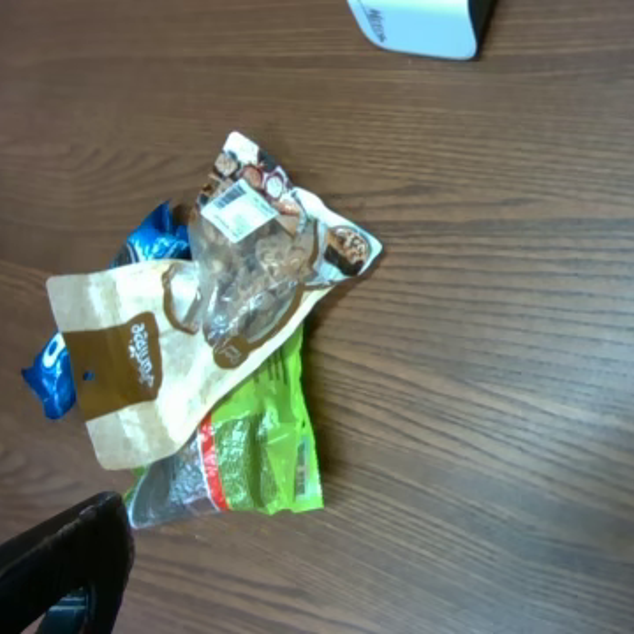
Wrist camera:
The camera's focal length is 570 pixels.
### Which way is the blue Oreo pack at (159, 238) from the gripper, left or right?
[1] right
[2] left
2

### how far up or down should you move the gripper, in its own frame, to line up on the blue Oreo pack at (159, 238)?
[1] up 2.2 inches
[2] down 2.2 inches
2

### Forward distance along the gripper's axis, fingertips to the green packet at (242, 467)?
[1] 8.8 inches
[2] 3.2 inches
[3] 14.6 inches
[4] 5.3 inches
1

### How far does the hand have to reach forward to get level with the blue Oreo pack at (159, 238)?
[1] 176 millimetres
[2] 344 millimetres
2

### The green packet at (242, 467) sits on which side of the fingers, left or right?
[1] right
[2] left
2

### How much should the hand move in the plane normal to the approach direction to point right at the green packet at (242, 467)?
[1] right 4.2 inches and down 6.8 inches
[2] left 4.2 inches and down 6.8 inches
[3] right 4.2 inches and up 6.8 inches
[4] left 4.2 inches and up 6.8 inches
2

